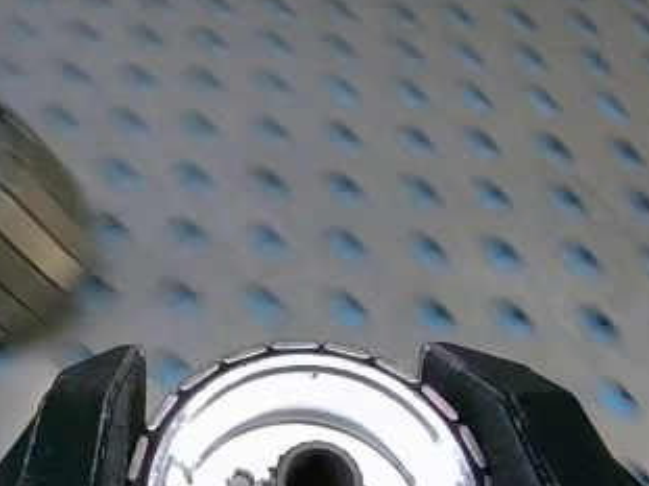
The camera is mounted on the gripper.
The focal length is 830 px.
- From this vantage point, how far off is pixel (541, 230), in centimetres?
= 17.0
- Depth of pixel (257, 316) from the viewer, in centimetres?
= 14.7
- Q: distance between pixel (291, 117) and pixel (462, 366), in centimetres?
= 10.0
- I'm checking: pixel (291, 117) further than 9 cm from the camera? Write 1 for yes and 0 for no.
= 1
